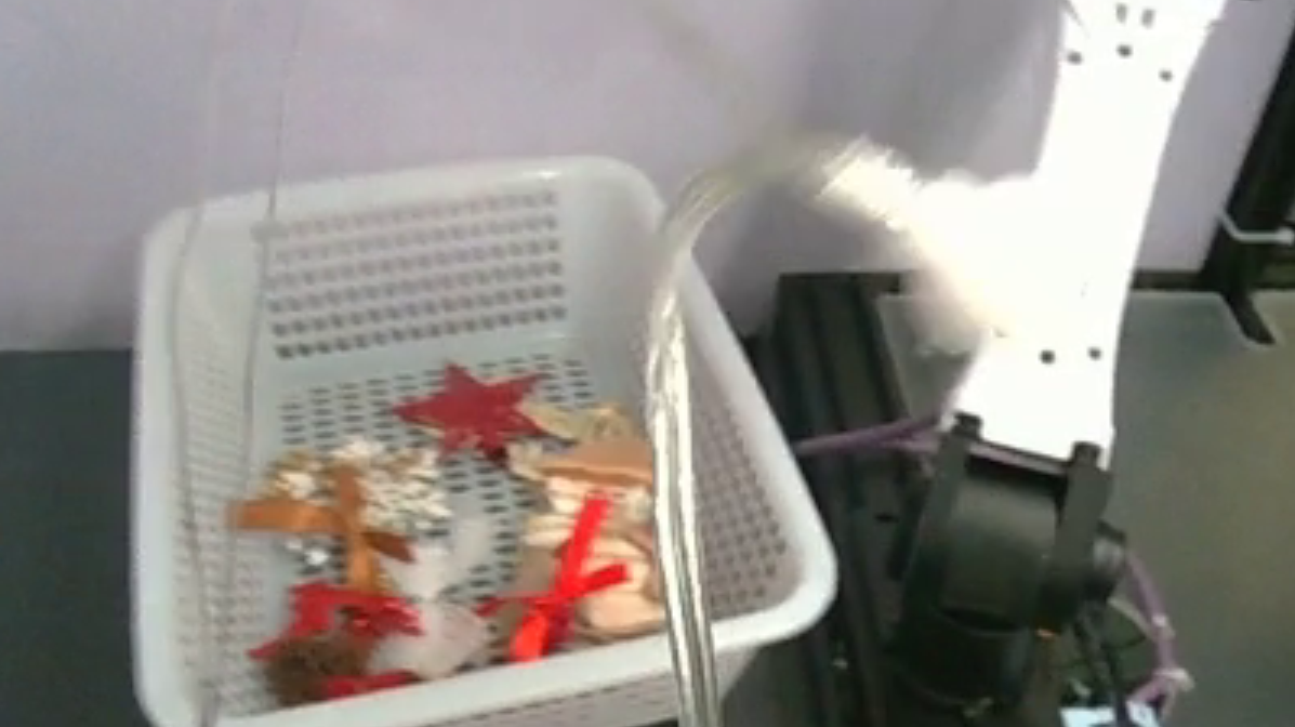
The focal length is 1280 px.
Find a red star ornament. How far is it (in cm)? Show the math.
Position in the image: (468, 410)
Endpoints: (400, 405), (520, 413)
Size in pixels = sqrt((520 - 400)^2 + (413 - 405)^2) = 120 px
True size ≈ 6.6 cm
Distance = focal length * true size / size in pixels = 1280 * 6.6 / 120 = 70.4 cm
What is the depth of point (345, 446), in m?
0.670
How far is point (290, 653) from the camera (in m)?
0.533
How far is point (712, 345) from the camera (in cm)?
60.8
